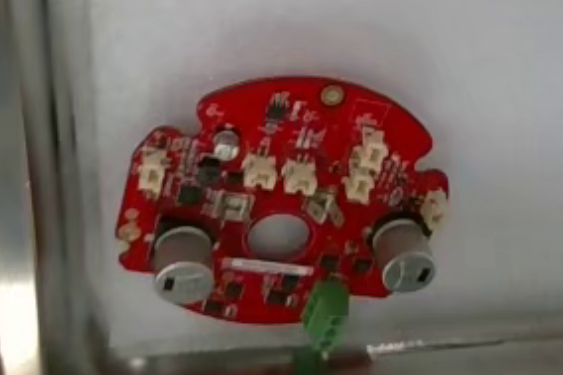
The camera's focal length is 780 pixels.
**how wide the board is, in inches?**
4

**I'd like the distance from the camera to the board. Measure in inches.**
9

